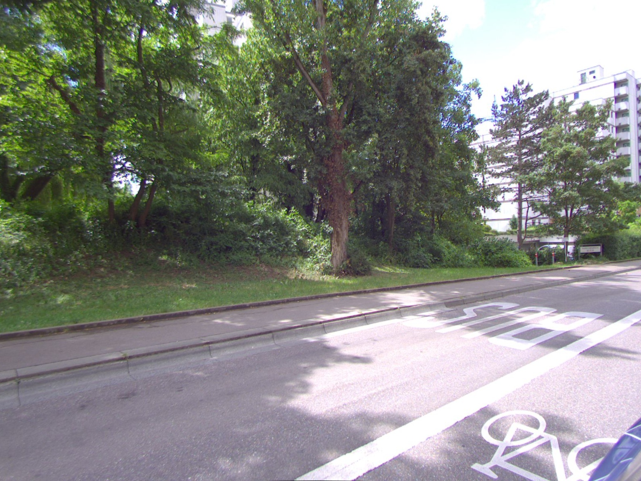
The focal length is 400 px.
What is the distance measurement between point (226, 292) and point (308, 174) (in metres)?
5.77

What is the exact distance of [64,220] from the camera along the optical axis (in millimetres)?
12631

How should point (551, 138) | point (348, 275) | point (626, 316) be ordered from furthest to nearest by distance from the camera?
point (551, 138)
point (348, 275)
point (626, 316)

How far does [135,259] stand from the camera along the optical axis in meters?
11.8

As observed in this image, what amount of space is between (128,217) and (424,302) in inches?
403

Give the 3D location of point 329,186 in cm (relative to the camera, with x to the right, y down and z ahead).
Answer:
(31, -174, 1346)

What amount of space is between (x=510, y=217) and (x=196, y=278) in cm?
6161

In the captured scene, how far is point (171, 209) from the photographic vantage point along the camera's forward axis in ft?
47.4

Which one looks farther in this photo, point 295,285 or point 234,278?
point 234,278

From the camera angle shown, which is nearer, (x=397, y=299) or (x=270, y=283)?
(x=397, y=299)

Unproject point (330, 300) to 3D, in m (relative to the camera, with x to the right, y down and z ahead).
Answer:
(0.21, 1.23, 8.49)

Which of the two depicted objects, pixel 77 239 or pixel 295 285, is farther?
pixel 77 239

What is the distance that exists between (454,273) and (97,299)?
1064 cm

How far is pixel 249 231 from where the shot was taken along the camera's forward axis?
588 inches

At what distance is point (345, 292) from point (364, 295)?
0.47 metres

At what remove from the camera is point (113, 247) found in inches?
477

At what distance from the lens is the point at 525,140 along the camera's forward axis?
93.7ft

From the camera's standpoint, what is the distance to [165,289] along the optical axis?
978cm

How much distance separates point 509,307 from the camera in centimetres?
862

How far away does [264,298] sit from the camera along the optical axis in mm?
8208

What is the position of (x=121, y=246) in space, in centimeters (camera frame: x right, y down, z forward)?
(-615, 18, 1228)

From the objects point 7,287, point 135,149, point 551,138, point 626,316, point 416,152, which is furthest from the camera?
point 551,138

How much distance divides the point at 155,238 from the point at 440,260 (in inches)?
562
